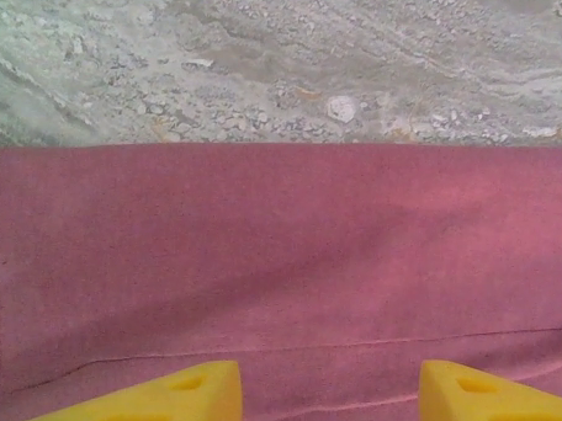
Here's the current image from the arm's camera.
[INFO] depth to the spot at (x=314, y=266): 17 cm
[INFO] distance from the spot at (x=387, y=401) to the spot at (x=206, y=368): 10 cm
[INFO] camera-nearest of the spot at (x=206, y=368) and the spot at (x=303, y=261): the spot at (x=206, y=368)
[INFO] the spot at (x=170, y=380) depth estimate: 8 cm
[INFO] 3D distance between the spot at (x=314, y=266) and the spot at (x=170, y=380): 9 cm
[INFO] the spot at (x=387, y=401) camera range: 17 cm
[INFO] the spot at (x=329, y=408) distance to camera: 17 cm
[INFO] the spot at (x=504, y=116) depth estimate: 18 cm
